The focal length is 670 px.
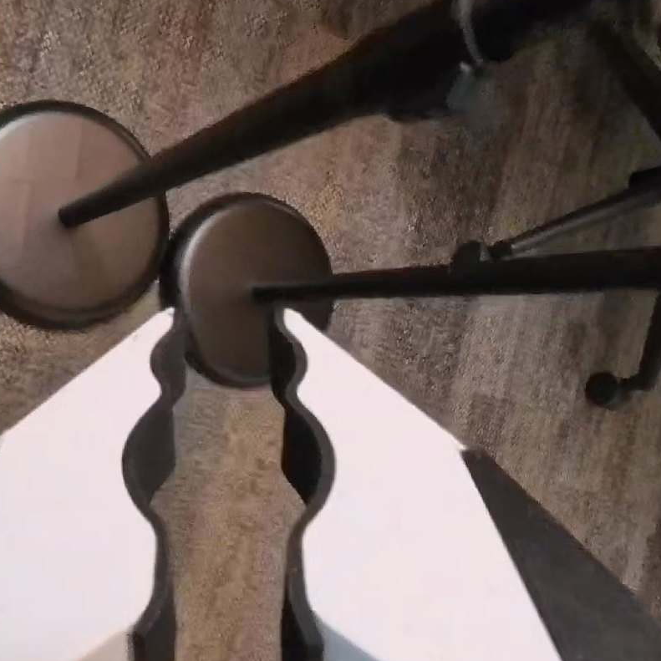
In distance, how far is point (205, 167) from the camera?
1.390ft

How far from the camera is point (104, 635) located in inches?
2.50

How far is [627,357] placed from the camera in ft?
4.369

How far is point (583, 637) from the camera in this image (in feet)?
0.236

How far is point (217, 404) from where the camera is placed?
2.788 feet
